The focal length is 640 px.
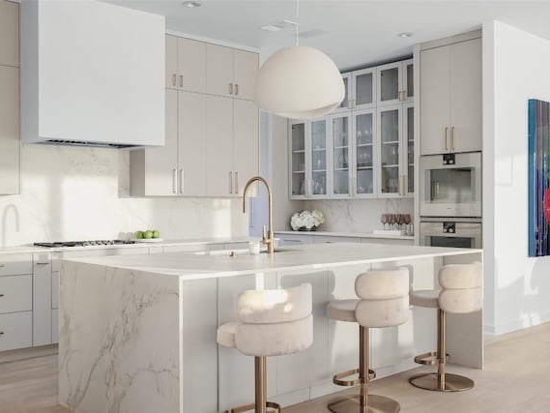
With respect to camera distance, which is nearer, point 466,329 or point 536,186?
point 466,329

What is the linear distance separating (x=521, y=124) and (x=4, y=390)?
15.8ft

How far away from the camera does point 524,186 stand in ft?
19.6

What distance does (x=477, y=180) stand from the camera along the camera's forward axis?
5785 mm

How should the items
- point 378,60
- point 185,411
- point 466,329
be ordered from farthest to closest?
point 378,60, point 466,329, point 185,411

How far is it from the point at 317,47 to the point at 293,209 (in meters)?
2.38

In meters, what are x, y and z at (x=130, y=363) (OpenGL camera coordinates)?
(-0.69, -0.75, -3.07)

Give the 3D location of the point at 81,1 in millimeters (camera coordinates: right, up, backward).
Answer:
(-1503, 1594, -5015)

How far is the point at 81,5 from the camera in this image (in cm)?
502

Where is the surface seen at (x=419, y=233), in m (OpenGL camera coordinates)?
(1.42, -0.26, -6.29)

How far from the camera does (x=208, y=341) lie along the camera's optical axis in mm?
3149

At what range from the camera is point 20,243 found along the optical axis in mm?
5274

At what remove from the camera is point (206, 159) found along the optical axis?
244 inches

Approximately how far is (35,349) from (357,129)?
13.6ft

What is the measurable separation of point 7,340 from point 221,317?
89.7 inches

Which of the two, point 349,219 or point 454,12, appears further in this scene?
point 349,219

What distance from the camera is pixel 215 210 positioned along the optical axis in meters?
6.59

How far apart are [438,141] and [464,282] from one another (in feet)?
8.47

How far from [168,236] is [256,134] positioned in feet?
4.54

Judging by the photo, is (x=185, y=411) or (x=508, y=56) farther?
(x=508, y=56)

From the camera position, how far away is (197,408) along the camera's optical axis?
10.2 feet

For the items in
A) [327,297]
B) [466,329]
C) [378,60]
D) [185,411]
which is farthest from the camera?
[378,60]

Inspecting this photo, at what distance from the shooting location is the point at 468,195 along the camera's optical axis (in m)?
5.86
